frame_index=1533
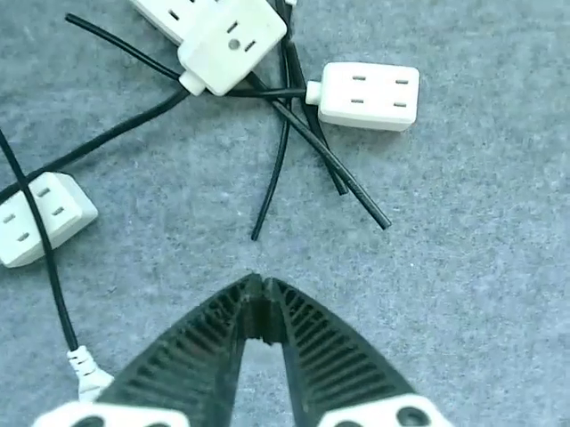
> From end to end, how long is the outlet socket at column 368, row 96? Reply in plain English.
It comes to about 5.8 cm.
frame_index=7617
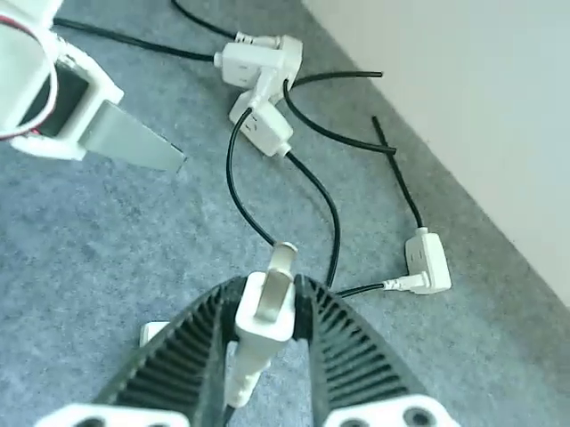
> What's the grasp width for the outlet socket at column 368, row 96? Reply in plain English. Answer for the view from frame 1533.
3.2 cm or so.
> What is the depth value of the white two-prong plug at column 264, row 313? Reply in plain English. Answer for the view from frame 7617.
About 10.9 cm.
